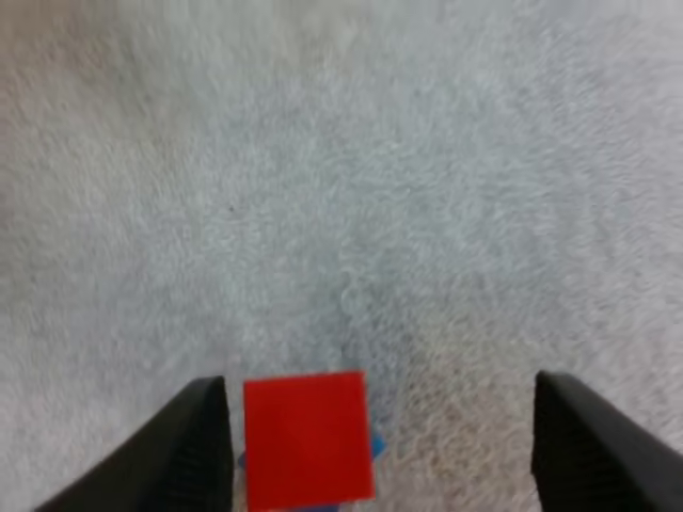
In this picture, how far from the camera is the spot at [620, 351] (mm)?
293mm.
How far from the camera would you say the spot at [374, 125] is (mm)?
309mm.
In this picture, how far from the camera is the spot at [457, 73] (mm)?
319mm.
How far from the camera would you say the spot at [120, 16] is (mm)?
311mm.
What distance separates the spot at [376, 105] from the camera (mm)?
312mm.
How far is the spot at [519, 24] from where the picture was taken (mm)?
331mm.
